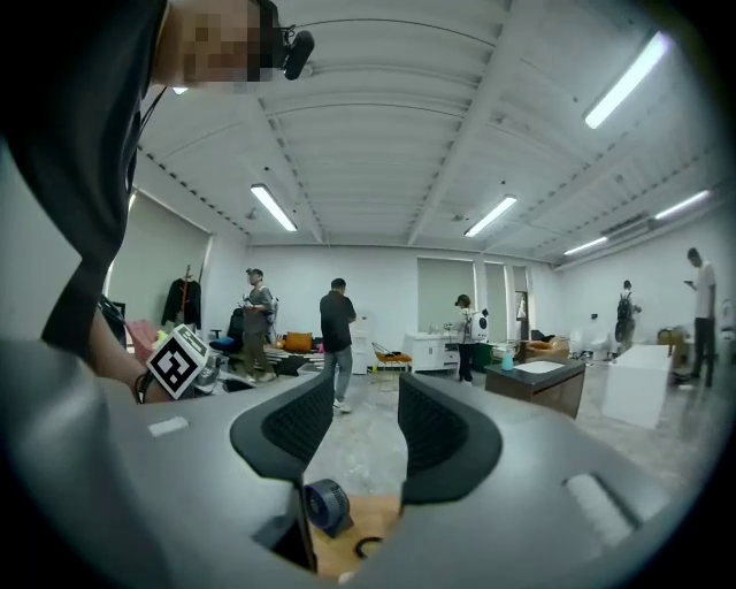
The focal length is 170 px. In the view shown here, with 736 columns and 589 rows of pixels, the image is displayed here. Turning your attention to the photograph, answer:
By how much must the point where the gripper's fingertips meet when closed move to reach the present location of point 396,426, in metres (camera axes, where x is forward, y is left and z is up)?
(1.399, -0.319, -1.348)

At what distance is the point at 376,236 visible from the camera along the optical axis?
11.851 feet

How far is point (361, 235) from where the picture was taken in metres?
3.619

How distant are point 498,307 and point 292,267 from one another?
4.935 m

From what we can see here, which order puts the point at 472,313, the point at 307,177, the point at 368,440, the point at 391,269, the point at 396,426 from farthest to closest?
the point at 391,269, the point at 472,313, the point at 307,177, the point at 396,426, the point at 368,440

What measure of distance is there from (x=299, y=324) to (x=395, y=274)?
2262 mm

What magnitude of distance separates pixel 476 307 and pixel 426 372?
1920mm

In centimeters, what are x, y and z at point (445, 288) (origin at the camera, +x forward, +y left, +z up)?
(371.9, -179.4, 2.2)

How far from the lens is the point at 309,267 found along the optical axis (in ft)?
11.930

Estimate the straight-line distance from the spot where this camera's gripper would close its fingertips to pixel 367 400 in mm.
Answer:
2437

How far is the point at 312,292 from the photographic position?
354.9 cm

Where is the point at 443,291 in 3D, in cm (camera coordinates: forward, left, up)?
(370.2, -172.9, -5.5)

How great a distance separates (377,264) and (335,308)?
207.8cm

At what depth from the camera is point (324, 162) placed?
1761mm

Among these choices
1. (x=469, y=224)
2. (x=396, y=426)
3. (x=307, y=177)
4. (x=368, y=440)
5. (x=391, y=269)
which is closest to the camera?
(x=368, y=440)

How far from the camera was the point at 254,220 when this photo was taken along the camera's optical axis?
9.937ft

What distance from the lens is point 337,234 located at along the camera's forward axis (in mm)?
3621

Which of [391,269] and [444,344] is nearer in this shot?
[444,344]

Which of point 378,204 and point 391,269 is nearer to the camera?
point 378,204

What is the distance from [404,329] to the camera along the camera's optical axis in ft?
11.455

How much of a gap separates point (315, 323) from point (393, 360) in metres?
1.778

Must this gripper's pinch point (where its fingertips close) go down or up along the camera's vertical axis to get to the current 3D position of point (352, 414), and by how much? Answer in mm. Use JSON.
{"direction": "down", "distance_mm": 1363}

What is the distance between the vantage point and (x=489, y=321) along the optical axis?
3613mm

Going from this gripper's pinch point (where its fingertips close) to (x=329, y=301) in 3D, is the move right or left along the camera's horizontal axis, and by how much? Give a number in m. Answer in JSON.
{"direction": "left", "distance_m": 0.388}

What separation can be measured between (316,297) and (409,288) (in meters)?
1.961

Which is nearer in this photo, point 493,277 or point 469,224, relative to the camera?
point 469,224

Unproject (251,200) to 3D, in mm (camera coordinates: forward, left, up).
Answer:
(2400, 1880, 1456)
